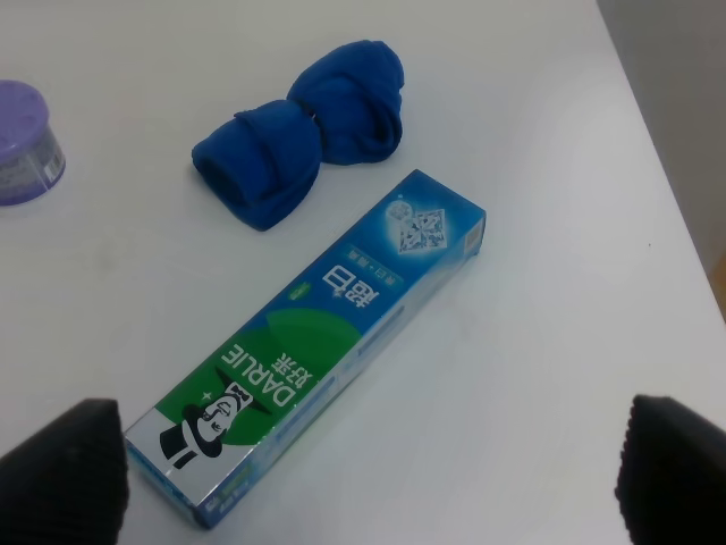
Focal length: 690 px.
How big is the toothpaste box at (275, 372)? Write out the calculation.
Real size ≈ 23.9 cm
Edge pixels: (161, 487), (455, 193)
Size in pixels = √((455 − 161)² + (487 − 193)²) = 416 px
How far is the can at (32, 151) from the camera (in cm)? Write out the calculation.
Real size ≈ 7.6 cm
Edge pixels: (32, 86), (32, 199)
Size in pixels = 199 − 86 = 113 px
Depth = focal length × real size ÷ size in pixels = 690 × 7.6 ÷ 113 = 46.4 cm
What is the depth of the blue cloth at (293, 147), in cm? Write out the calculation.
Real size ≈ 16.0 cm
Edge pixels: (219, 196), (403, 76)
Size in pixels = √((403 − 219)² + (196 − 76)²) = 220 px
Depth = focal length × real size ÷ size in pixels = 690 × 16.0 ÷ 220 = 50.2 cm
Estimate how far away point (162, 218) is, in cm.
47.9
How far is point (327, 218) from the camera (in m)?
0.482
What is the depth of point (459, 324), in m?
0.435
